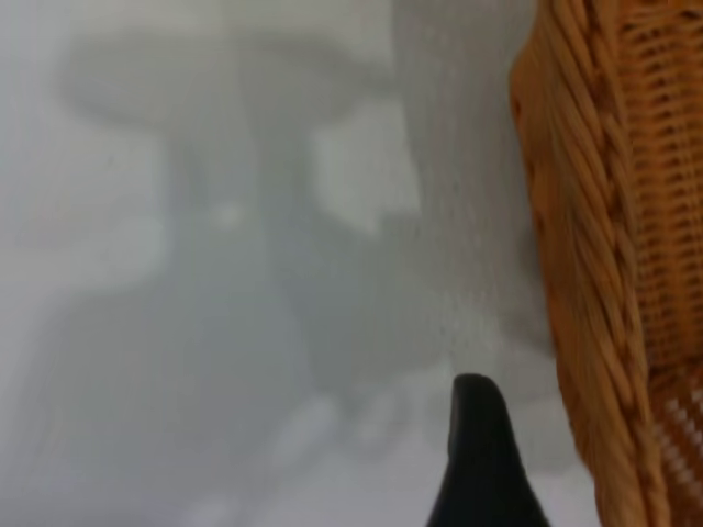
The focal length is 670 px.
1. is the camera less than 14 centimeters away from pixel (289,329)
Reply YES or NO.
NO
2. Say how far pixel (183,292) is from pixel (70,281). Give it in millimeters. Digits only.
36
